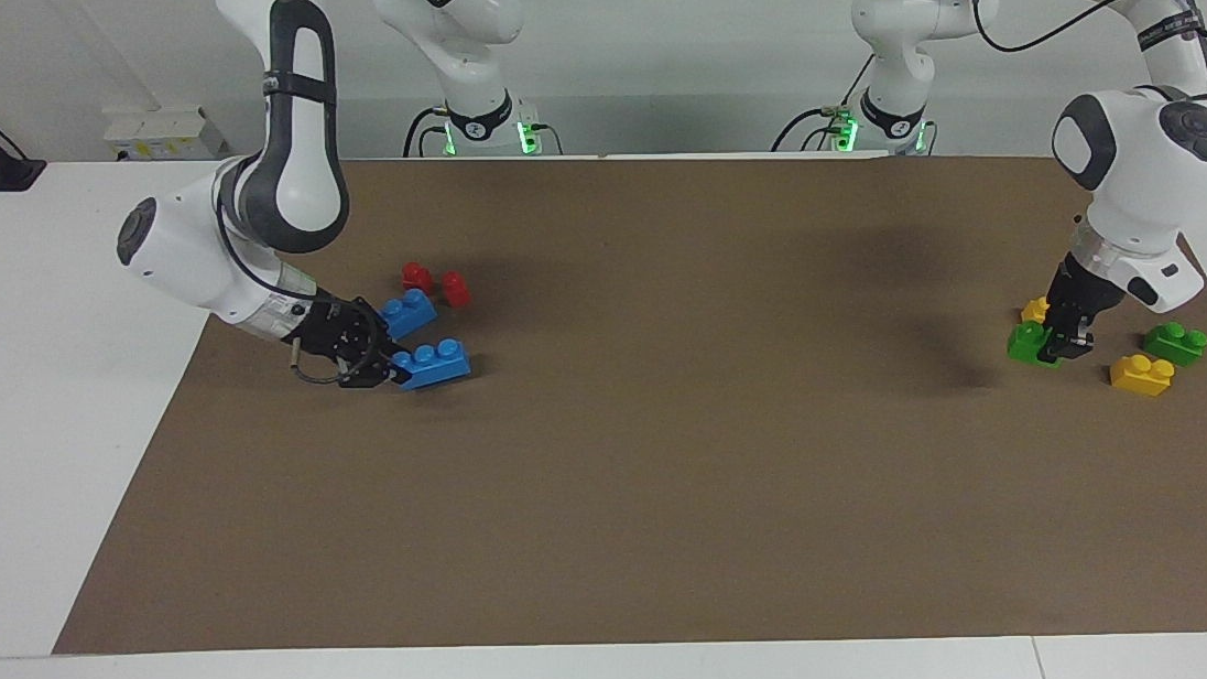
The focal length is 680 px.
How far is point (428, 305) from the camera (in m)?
1.010
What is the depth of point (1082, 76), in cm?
191.4
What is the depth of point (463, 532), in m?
0.851
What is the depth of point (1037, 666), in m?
0.772
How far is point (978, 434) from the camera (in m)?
0.937
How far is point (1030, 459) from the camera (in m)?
0.917
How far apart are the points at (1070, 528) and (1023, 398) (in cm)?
18.2
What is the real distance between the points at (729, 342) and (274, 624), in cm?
66.5
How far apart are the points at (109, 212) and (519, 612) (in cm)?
98.8
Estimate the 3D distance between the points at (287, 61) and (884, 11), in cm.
87.3
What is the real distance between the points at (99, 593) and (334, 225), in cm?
54.7
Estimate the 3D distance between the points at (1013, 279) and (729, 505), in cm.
59.8
